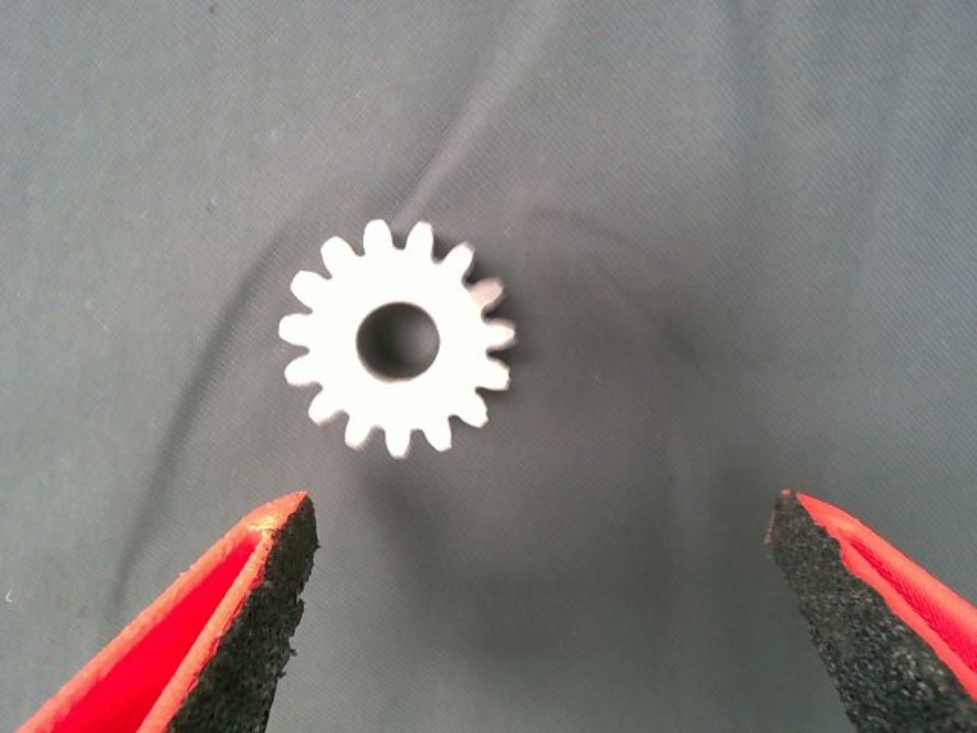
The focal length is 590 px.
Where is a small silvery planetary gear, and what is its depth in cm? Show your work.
Location: (377, 278)
Edges: (279, 331), (506, 346)
Size in pixels = sqrt((506 - 279)**2 + (346 - 331)**2) = 227 px
Physical size ~ 4.0 cm
Distance = focal length * physical size / size in pixels = 590 * 4.0 / 227 = 10.4 cm
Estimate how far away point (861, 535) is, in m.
0.080
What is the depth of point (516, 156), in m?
0.121
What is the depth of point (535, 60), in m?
0.118
